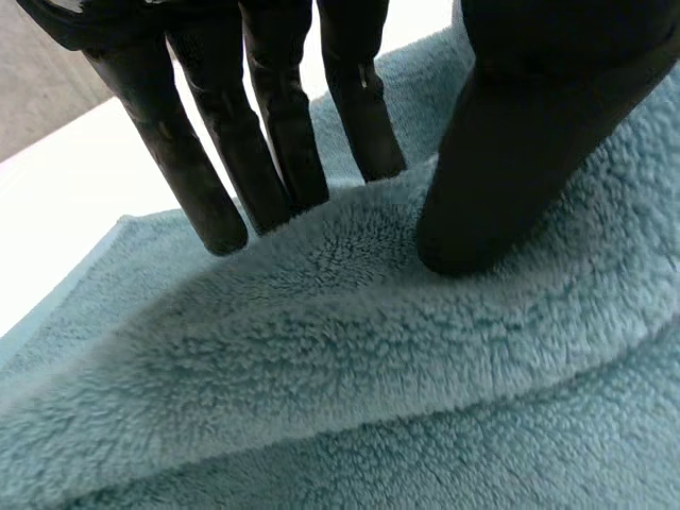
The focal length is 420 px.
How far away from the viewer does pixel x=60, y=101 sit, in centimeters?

It's roughly 53.0 cm from the lens.

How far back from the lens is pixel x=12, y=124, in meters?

It's roughly 0.499 m from the lens.

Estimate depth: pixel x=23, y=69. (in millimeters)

I'd estimate 495 mm.

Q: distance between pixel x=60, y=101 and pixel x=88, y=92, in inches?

That's roughly 1.5 in.

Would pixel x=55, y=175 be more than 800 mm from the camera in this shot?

no

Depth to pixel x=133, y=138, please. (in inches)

The camera is 17.6 in from pixel x=133, y=138.

